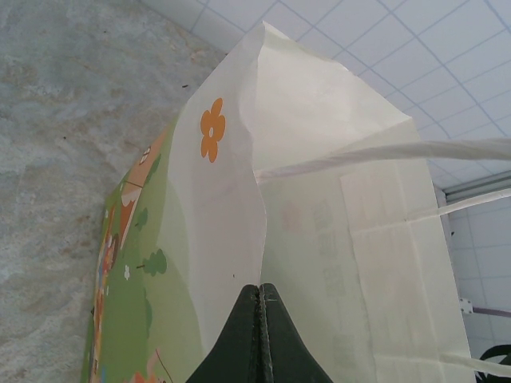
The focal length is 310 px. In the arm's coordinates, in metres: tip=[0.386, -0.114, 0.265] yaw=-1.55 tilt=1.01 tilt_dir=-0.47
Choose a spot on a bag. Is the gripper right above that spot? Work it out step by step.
Bag: at (286, 179)
Spot straight below the gripper: (216, 303)
Error right in the image ≈ 0.088 m
Error up in the image ≈ 0.091 m
Image right, in the arm's axes = (cos(yaw), sin(yaw)) = (cos(-1.55), sin(-1.55)) = (0.021, -1.000)
Image up, in the arm's axes = (-sin(yaw), cos(yaw)) = (1.000, 0.021)
Move = error right × image right + error up × image up = 0.088 × (0.021, -1.000) + 0.091 × (1.000, 0.021) = (0.093, -0.086) m
New position = tip + move = (0.386, -0.114) + (0.093, -0.086) = (0.479, -0.200) m
Length of the move = √(0.093² + (-0.086)²) = 0.127 m
Lined up (within 0.02 m)? 0.127 ≥ 0.02, so no
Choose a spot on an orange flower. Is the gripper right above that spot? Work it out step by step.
Orange flower: at (211, 121)
Spot straight below the gripper: (216, 303)
Error right in the image ≈ -0.012 m
Error up in the image ≈ 0.069 m
Image right, in the arm's axes = (cos(yaw), sin(yaw)) = (cos(-1.55), sin(-1.55)) = (0.021, -1.000)
Image up, in the arm's axes = (-sin(yaw), cos(yaw)) = (1.000, 0.021)
Move = error right × image right + error up × image up = -0.012 × (0.021, -1.000) + 0.069 × (1.000, 0.021) = (0.069, 0.013) m
New position = tip + move = (0.386, -0.114) + (0.069, 0.013) = (0.455, -0.101) m
Length of the move = √(0.069² + 0.013²) = 0.070 m
Lined up (within 0.02 m)? 0.070 ≥ 0.02, so no
